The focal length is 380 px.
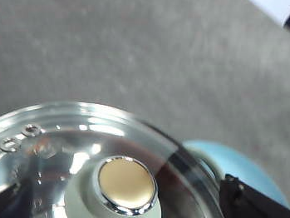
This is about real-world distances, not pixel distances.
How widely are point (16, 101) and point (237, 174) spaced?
0.347 m

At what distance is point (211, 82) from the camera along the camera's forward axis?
2.463 ft

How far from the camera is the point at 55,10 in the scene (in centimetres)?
74.0

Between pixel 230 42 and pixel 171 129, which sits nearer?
pixel 171 129

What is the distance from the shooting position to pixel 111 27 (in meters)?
0.771

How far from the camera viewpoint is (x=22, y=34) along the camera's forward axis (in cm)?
65.0

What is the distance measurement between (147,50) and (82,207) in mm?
534

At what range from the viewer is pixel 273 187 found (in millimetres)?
585

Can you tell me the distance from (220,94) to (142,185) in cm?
50.6

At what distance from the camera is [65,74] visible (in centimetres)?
61.3

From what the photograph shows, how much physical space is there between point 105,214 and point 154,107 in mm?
399

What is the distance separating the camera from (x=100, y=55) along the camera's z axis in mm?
688

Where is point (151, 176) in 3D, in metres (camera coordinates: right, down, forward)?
(0.004, 0.047, 0.264)

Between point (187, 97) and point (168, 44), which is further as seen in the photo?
point (168, 44)

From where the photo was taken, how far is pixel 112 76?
2.154 feet

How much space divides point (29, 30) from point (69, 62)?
100 mm

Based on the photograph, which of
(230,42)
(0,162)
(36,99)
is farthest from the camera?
(230,42)

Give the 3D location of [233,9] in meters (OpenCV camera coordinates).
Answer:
(0.243, -0.272, 1.051)

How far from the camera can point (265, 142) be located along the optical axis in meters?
0.673

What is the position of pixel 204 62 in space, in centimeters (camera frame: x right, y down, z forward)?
(12.5, -9.6, 79.5)

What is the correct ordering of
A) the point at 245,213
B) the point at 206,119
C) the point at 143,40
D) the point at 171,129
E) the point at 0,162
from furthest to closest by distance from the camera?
the point at 143,40 > the point at 206,119 > the point at 171,129 > the point at 0,162 > the point at 245,213

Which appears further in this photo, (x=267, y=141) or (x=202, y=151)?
(x=267, y=141)

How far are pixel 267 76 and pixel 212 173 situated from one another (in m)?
0.523
